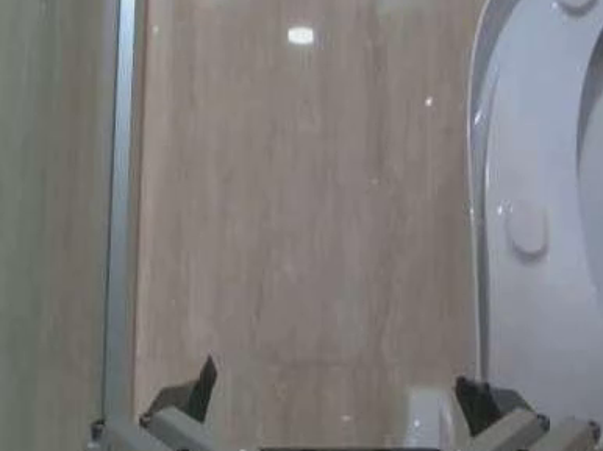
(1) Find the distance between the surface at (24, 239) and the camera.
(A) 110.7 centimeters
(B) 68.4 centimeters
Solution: B
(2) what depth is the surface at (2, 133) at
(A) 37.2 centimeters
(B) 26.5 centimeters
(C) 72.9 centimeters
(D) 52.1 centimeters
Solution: C
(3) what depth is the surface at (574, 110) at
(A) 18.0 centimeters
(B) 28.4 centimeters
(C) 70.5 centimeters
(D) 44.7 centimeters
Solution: D
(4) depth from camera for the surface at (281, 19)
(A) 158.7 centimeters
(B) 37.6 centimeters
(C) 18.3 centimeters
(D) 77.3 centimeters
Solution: D
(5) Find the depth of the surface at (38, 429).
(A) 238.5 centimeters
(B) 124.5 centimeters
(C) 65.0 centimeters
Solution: C
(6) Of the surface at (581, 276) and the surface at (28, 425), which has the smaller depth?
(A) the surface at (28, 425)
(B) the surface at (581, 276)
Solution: B
